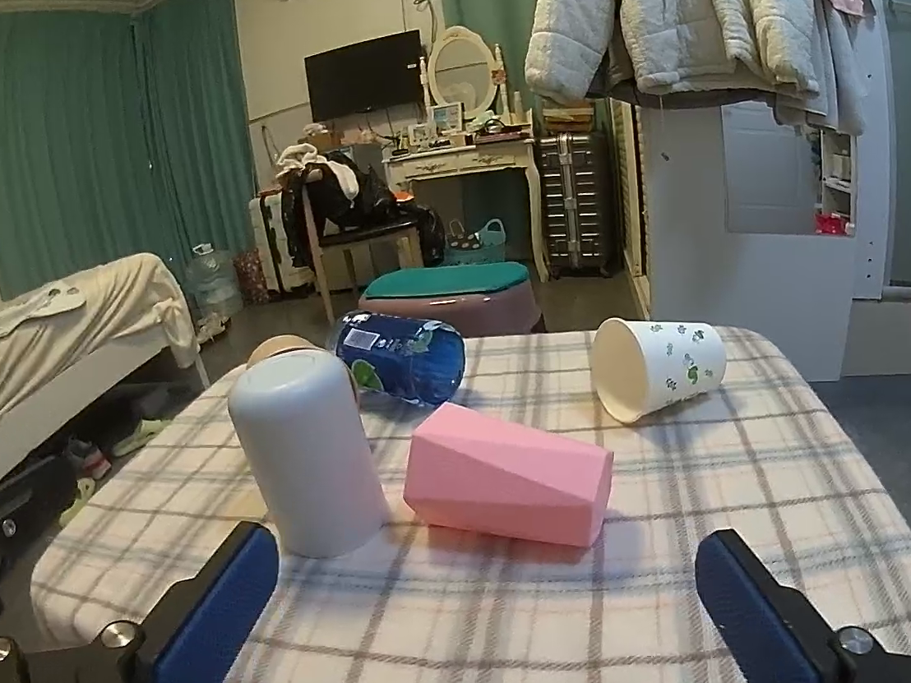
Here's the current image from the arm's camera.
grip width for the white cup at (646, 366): 5.9 centimetres
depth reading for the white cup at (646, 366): 31.0 centimetres
